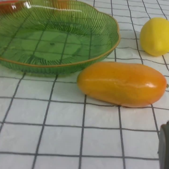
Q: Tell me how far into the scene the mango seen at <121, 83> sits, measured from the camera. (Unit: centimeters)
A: About 26.5 cm.
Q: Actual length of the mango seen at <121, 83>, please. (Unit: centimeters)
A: About 11.6 cm.
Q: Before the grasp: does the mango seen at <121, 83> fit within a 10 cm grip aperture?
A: Yes.
